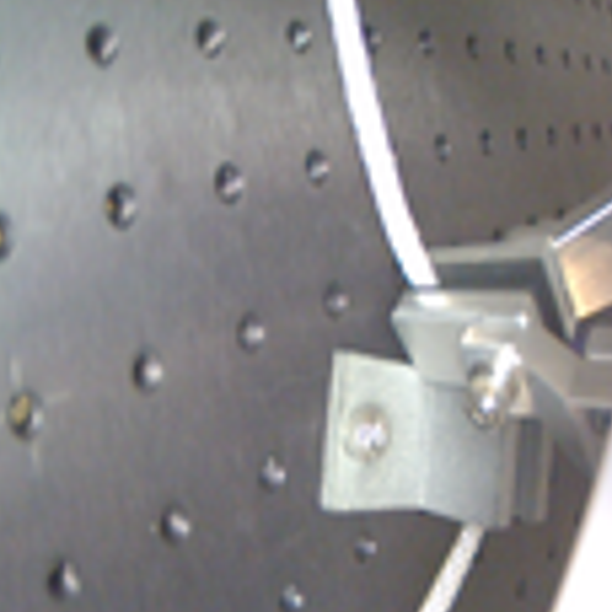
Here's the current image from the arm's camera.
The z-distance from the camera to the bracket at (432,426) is 153 mm.
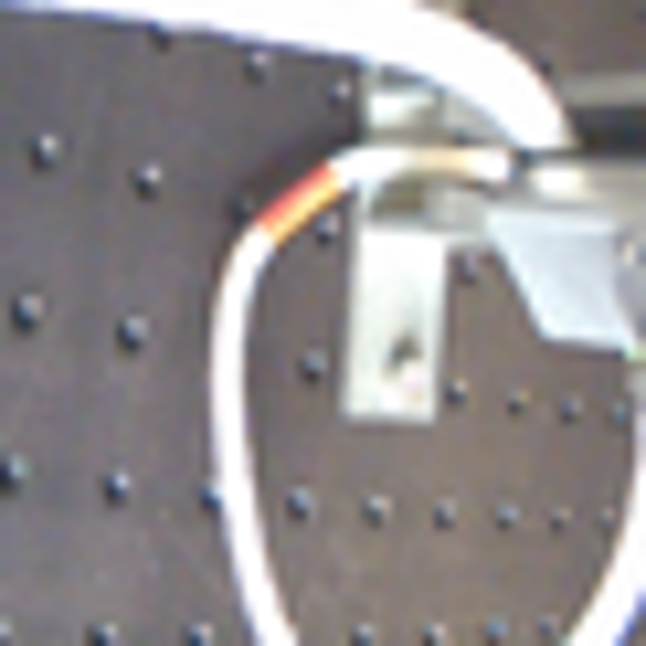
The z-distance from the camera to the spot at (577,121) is 143 mm.
